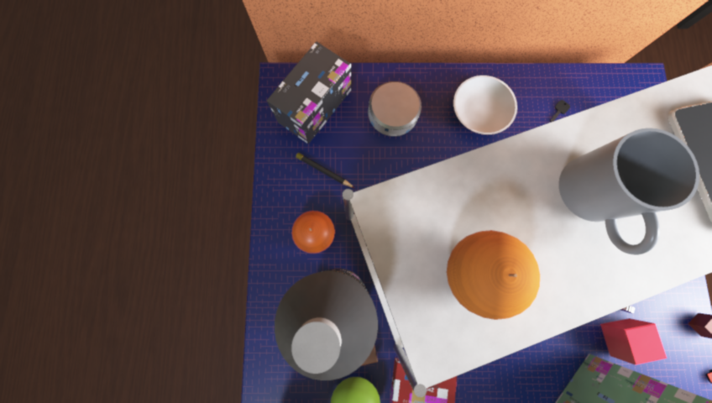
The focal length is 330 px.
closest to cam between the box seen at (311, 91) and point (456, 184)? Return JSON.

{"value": "point (456, 184)"}

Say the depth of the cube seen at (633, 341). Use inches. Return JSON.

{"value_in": 18.0}

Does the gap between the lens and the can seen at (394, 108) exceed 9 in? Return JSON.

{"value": true}

